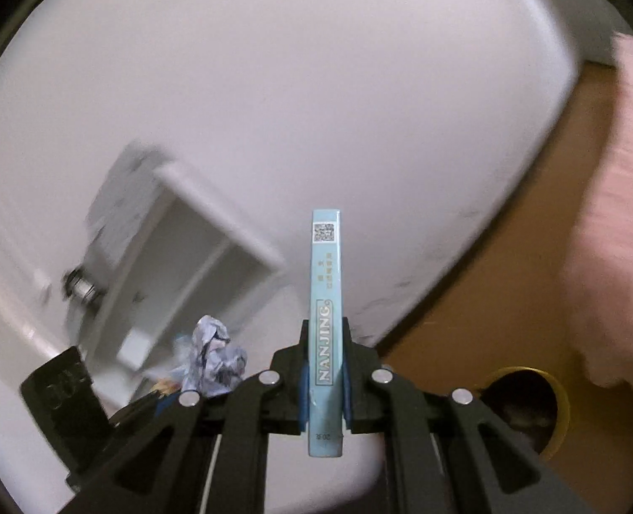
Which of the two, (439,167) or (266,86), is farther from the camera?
(439,167)

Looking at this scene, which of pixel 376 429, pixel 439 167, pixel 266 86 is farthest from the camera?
pixel 439 167

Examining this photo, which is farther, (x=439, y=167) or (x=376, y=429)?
(x=439, y=167)

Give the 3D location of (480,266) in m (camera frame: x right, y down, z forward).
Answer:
(0.642, 0.033, 0.881)

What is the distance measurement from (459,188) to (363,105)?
17.89 inches

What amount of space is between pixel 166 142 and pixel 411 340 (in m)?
1.043

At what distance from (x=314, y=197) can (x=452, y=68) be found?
2.237 feet

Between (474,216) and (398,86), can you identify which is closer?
(398,86)

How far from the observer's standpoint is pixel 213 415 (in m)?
0.066

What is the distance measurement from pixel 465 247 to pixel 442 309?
0.869ft

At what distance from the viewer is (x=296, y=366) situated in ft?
0.292

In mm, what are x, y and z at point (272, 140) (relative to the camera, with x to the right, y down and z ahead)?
(-112, -293, 605)

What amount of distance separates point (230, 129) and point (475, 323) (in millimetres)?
966

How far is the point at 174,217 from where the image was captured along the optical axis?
0.598 metres

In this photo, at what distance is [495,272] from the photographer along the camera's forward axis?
81.7 cm

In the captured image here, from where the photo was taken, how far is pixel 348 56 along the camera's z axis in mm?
561

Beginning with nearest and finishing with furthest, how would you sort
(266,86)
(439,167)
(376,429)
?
(376,429) → (266,86) → (439,167)

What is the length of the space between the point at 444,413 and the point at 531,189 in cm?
126.5

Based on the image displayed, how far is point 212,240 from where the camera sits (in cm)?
64.9

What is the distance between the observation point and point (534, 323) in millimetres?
592

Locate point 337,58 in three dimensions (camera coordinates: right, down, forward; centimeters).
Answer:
(4.9, -54.2, 55.7)

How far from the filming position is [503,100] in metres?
0.718

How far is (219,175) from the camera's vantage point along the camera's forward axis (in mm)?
599
